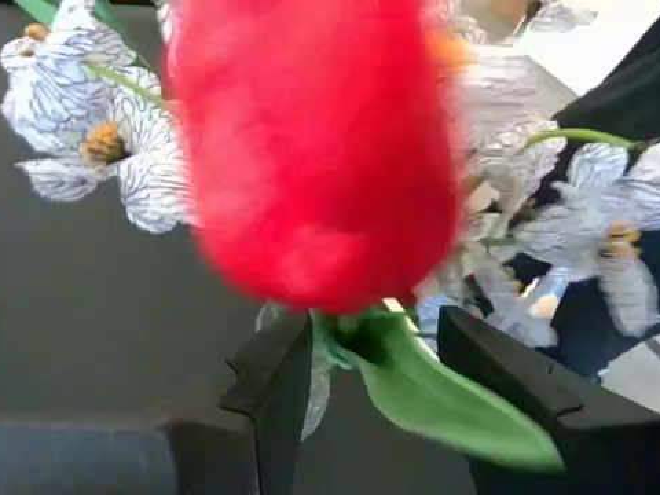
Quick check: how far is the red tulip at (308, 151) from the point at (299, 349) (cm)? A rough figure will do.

A string stretched from the red tulip at (308, 151) to the point at (299, 349) would measure 4 cm.

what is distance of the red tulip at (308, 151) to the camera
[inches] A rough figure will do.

Measured from the camera, the red tulip at (308, 151) is 3 in away.

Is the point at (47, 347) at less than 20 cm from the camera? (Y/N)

N

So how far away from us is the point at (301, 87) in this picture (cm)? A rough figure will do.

From the viewpoint of this photo, the point at (301, 87) is 7 cm away.

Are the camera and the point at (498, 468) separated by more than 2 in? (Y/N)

Y

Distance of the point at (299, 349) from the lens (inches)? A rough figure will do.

Measured from the camera, the point at (299, 349) is 3 in away.

